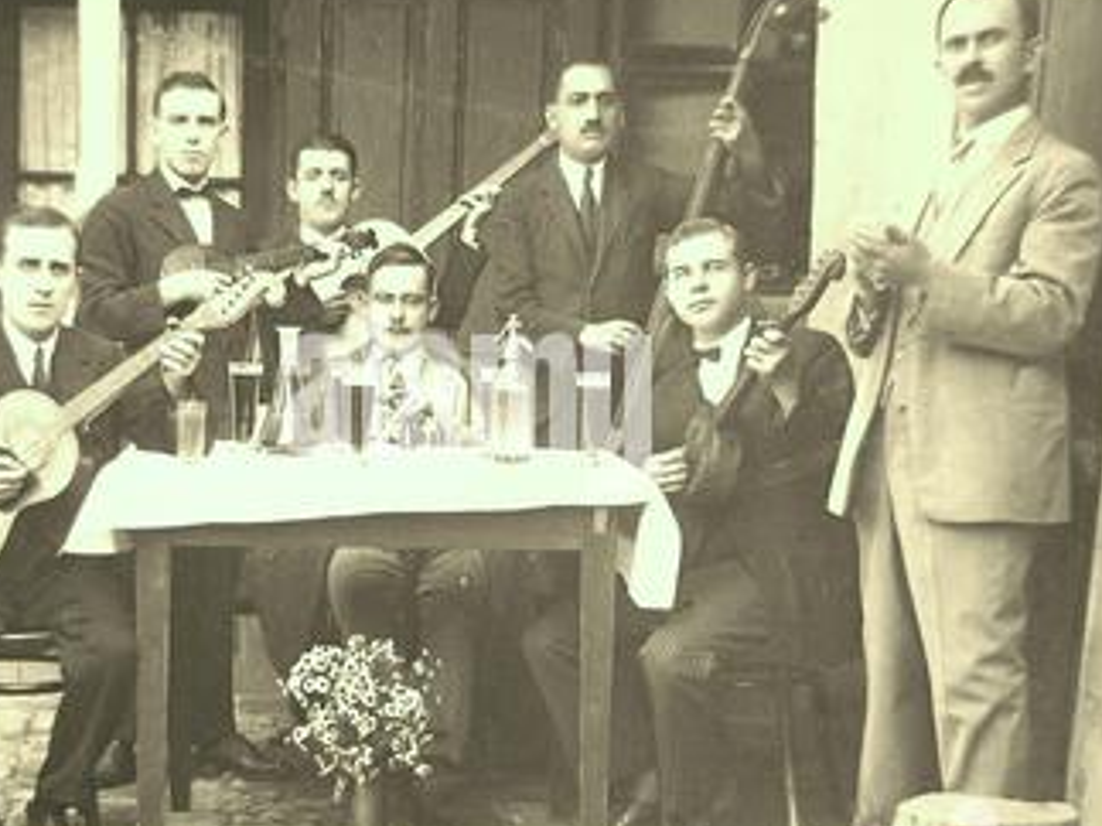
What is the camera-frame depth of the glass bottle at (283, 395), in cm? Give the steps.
Edges: (296, 327), (274, 449)
Actual size across the view ≈ 30.2 cm
Apparent size = √((296 - 274)² + (449 - 327)²) = 124 px
Focal length ≈ 2120 px
Depth = focal length · actual size / apparent size = 2120 · 30.2 / 124 = 516.3 cm
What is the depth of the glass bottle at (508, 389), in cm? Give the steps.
Edges: (512, 315), (511, 462)
Actual size across the view ≈ 35.6 cm
Apparent size = √((512 - 511)² + (462 - 315)²) = 147 px
Depth = focal length · actual size / apparent size = 2120 · 35.6 / 147 = 513.4 cm
